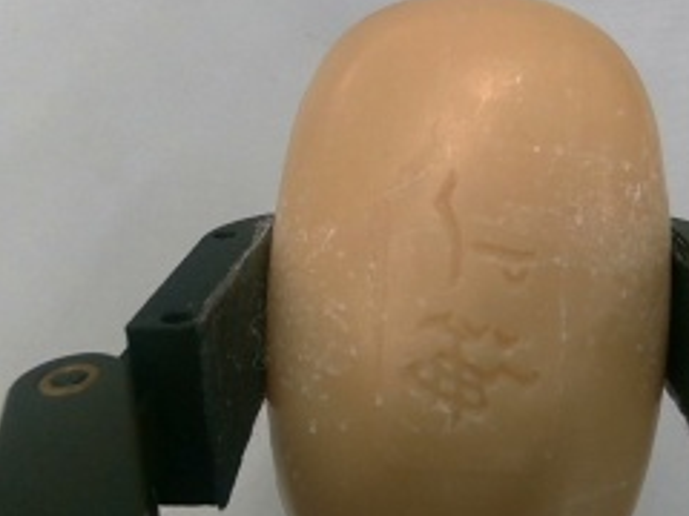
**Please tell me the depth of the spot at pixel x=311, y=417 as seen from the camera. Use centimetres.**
8.5 cm or so.

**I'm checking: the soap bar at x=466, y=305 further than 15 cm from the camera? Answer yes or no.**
no

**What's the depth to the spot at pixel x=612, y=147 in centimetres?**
The depth is 8.2 cm.

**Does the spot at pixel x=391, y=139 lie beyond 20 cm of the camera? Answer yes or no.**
no

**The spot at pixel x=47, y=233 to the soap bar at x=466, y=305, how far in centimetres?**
approx 14.2 cm

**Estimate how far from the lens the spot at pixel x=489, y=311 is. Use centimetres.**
About 7.7 cm from the camera.

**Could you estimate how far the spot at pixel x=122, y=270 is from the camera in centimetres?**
Depth: 17.8 cm.

